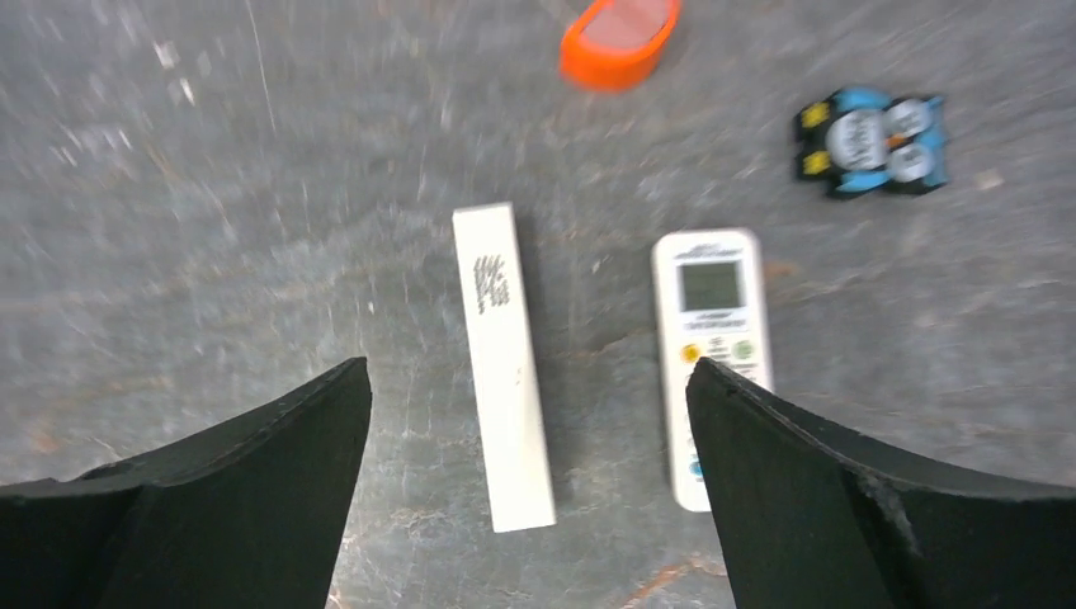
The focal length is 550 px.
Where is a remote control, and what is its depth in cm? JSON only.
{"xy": [707, 260], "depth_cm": 26.3}
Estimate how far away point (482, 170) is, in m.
0.292
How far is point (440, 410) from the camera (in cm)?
27.9
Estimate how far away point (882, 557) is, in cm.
6.7
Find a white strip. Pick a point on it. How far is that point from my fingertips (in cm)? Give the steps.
Where the fingertips would meet: at (529, 368), depth ≈ 15.0 cm
White strip: at (484, 225), depth ≈ 26.3 cm
Forward = object depth - fingertip depth = 26.3 - 15.0 = 11.3 cm
Right of the fingertips ≈ -2.3 cm
Down from the fingertips ≈ -5.6 cm
Straight-line distance = sqrt(forward^2 + right^2 + down^2) = sqrt(11.3^2 + (-2.3)^2 + (-5.6)^2) = 12.8 cm
